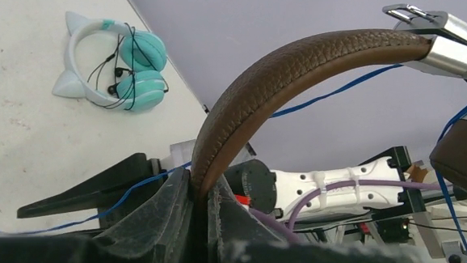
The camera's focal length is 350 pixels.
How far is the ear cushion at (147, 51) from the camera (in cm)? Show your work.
True span ≈ 8.7 cm
Edges: (119, 51), (166, 51)
Span in the image = 166 - 119 = 47 px
Depth = focal length × true span / span in the image = 350 × 8.7 / 47 = 64.8 cm
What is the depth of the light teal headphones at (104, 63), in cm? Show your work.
True span ≈ 16.7 cm
Edges: (64, 55), (160, 74)
Span in the image = √((160 - 64)² + (74 - 55)²) = 98 px
Depth = focal length × true span / span in the image = 350 × 16.7 / 98 = 59.6 cm
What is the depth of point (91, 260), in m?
0.04
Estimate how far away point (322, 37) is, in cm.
11.9
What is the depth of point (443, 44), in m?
0.12
